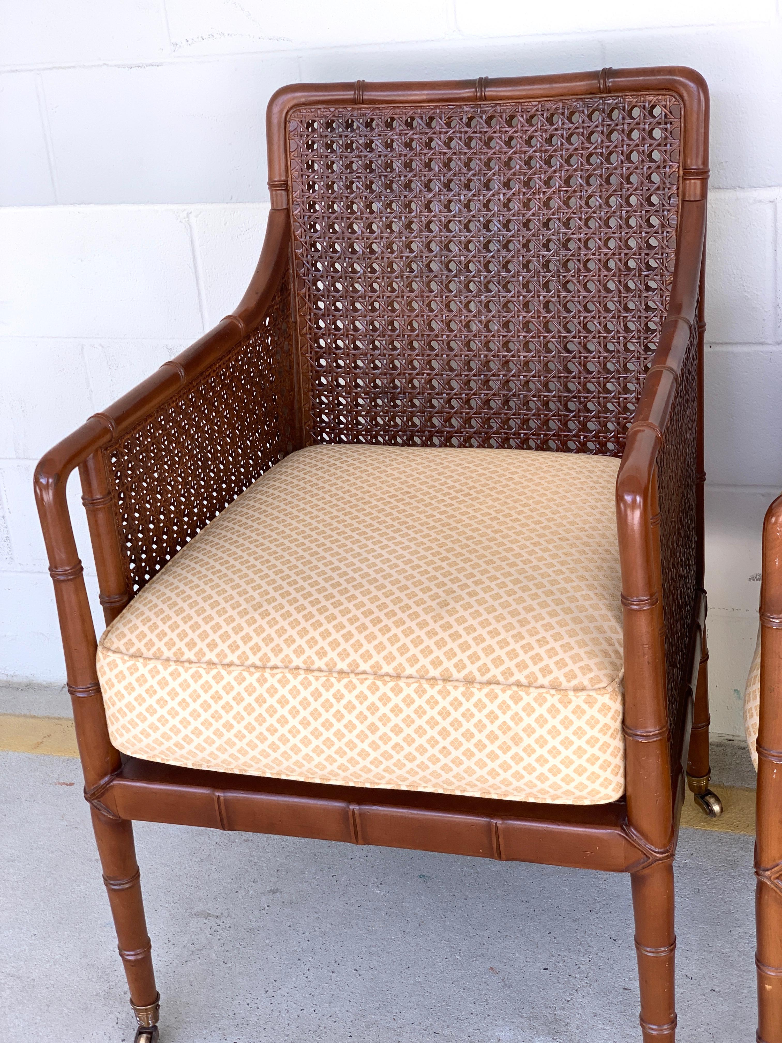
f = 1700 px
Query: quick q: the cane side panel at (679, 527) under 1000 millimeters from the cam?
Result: No
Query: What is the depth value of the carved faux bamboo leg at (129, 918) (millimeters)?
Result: Approximately 1760 millimeters
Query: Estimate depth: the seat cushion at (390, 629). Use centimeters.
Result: Approximately 158.2 centimeters
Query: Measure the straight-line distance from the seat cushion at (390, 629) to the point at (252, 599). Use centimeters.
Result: Approximately 14.7 centimeters
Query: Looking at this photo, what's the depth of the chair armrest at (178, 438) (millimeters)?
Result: Approximately 1784 millimeters
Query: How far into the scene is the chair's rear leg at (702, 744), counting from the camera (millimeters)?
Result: Approximately 2081 millimeters
